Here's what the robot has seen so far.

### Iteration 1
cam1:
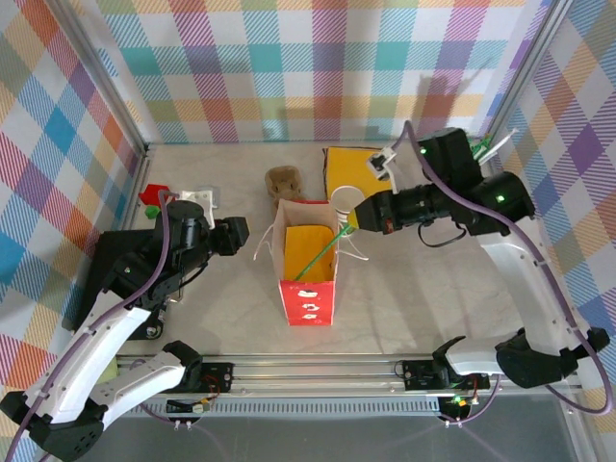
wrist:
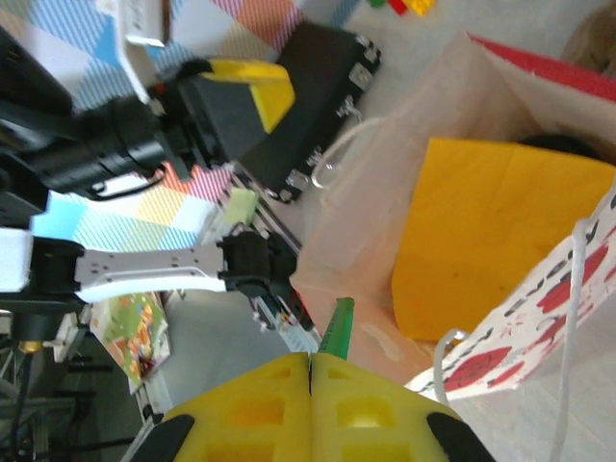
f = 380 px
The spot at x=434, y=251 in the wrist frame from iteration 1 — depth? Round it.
approximately 32 cm

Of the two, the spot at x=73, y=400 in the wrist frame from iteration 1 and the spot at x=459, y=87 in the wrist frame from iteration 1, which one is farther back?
the spot at x=73, y=400 in the wrist frame from iteration 1


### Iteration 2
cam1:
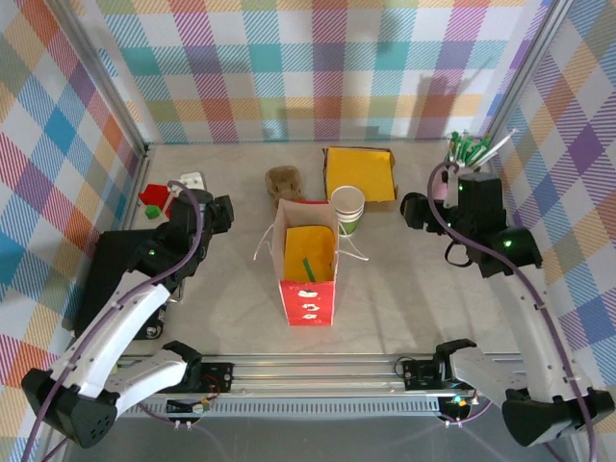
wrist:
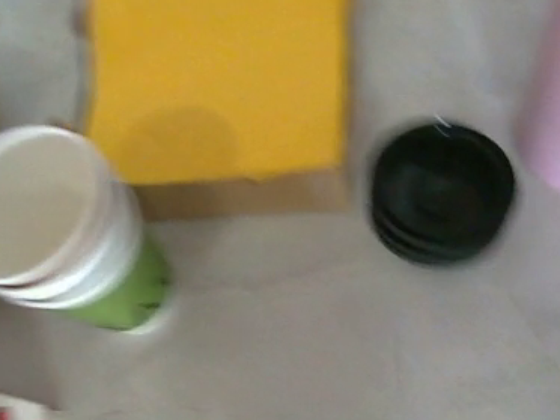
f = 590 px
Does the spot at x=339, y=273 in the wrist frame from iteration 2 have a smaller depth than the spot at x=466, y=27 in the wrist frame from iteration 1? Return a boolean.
true

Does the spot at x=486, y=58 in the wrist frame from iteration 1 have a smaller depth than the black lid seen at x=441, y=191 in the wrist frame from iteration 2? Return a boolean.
true

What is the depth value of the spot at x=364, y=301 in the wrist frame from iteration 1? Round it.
approximately 33 cm

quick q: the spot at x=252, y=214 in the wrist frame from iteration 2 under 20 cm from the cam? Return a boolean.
false

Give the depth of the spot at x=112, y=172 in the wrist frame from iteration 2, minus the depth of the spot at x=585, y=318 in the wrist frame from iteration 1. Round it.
-6 cm

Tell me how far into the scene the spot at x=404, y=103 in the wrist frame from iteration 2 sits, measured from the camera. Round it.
approximately 45 cm

